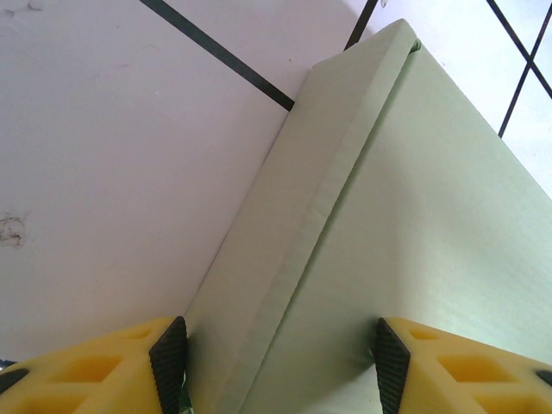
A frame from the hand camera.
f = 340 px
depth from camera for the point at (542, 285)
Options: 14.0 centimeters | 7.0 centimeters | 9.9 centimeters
14.0 centimeters
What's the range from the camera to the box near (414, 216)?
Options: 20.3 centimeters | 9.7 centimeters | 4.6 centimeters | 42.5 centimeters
9.7 centimeters
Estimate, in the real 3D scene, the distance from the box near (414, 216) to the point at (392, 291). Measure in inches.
0.9 inches
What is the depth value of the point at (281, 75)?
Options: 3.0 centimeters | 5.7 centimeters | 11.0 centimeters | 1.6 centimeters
11.0 centimeters
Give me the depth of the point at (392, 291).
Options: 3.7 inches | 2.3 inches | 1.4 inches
3.7 inches
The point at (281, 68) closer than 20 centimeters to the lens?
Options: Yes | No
Yes
